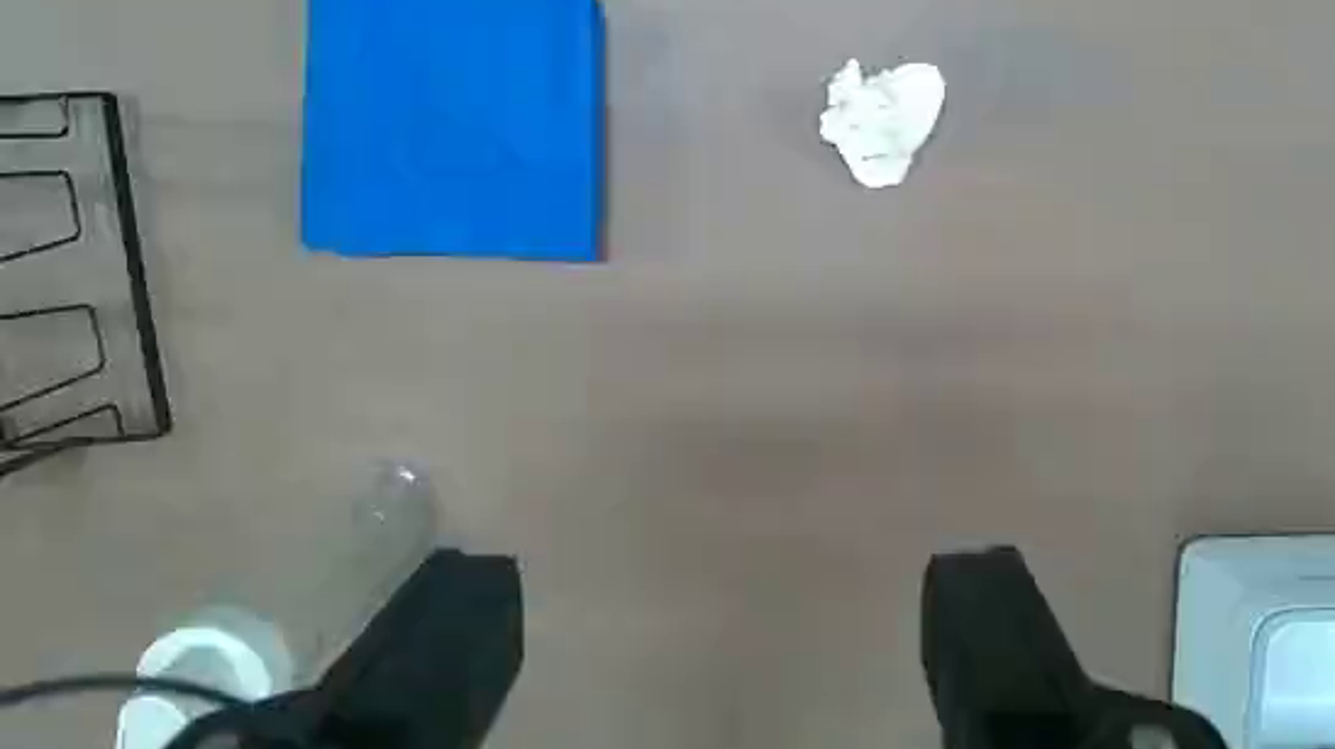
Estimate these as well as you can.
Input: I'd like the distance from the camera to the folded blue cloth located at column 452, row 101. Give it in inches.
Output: It's 23.1 in away.
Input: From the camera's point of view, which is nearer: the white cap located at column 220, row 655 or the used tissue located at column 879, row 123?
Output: Going with the white cap.
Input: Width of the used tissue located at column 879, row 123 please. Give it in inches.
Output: It's about 2.9 in across.
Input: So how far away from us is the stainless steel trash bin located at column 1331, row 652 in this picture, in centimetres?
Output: Roughly 66.0 cm.
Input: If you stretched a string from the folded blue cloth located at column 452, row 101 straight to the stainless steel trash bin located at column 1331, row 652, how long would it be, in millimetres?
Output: ~705 mm
